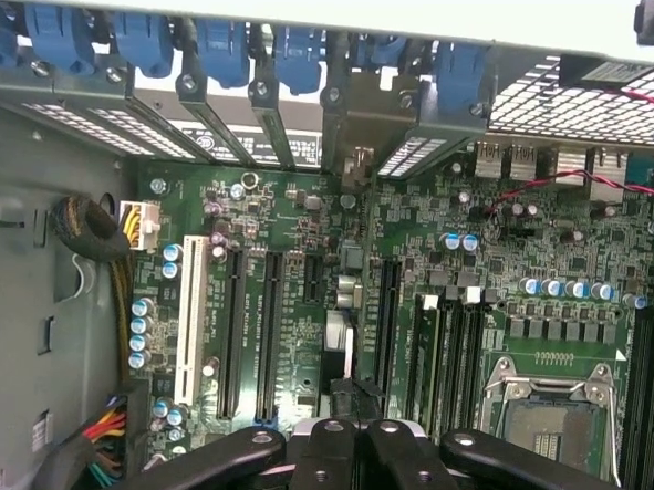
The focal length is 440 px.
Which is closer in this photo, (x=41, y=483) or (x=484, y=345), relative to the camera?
(x=41, y=483)

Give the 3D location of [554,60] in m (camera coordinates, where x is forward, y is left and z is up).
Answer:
(0.120, -0.063, 0.051)

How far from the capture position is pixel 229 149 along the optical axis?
19.4 cm

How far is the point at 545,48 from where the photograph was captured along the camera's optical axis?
8.4 centimetres

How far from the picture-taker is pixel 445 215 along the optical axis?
235mm

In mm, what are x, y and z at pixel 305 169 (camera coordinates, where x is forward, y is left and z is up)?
(230, 11, 39)

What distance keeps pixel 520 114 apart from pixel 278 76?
4.13 inches

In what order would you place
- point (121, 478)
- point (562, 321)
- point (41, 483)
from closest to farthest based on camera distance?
point (41, 483), point (121, 478), point (562, 321)

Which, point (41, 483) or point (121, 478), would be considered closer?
point (41, 483)

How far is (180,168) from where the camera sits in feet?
0.761

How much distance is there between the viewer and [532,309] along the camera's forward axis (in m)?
0.235

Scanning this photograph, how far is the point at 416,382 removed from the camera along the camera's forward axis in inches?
9.20

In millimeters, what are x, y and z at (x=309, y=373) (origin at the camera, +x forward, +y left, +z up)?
(234, 10, -70)

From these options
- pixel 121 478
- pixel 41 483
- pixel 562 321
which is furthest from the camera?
pixel 562 321

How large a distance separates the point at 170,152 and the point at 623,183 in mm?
217

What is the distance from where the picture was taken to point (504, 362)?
9.25 inches

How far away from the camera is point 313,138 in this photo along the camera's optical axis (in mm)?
163

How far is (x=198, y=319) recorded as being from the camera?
0.223 m

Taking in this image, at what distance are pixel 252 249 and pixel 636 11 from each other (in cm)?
18.5

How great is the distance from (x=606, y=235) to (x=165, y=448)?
268mm

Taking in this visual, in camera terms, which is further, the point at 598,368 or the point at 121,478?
the point at 598,368

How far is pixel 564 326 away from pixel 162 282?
219mm

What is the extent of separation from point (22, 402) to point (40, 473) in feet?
0.105
